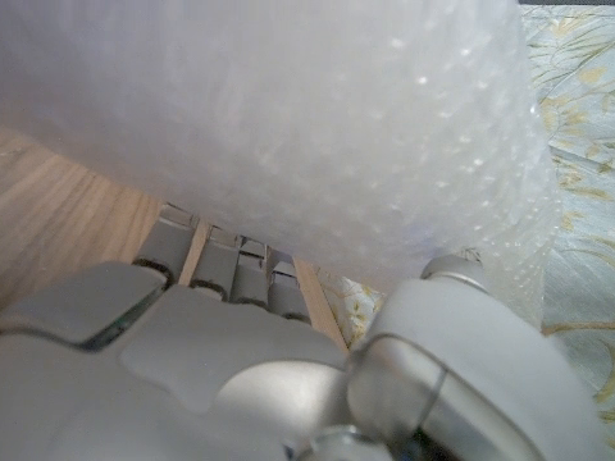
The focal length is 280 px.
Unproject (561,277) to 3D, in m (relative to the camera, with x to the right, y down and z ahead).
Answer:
(0.348, 0.061, 0.439)

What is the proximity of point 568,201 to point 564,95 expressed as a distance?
0.249m

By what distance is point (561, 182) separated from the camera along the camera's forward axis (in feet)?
1.738

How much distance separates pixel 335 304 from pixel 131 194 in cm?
48.0

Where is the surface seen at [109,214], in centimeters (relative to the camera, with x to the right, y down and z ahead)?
(-12.9, -1.0, 17.1)

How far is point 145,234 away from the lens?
0.192 meters

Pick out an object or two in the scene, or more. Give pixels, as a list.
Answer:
- roll (282, 128)

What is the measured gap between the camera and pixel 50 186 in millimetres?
141

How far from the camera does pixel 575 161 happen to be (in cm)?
54.4

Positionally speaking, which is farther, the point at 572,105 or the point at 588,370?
the point at 572,105

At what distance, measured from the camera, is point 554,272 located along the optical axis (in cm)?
44.6

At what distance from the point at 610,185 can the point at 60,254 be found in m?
0.688

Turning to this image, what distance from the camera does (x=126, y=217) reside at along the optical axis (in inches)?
7.22

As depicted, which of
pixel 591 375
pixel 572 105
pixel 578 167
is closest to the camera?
pixel 591 375

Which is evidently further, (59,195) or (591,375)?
(591,375)

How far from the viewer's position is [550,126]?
605 mm

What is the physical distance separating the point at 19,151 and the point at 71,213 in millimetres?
38

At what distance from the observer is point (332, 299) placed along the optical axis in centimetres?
62.4
